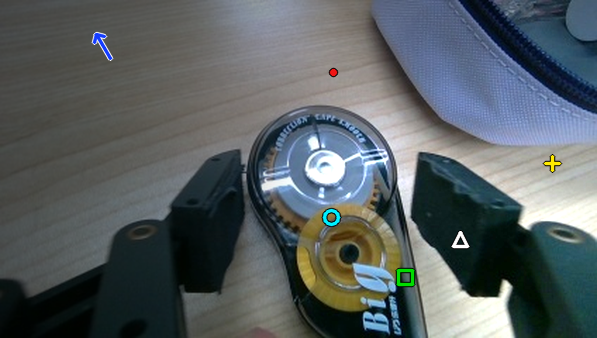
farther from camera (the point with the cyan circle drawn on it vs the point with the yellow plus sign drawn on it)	The point with the yellow plus sign drawn on it
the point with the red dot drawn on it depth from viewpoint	13 cm
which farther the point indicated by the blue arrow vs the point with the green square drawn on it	The point indicated by the blue arrow
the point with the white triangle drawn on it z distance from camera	7 cm
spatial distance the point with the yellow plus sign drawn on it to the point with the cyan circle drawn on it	10 cm
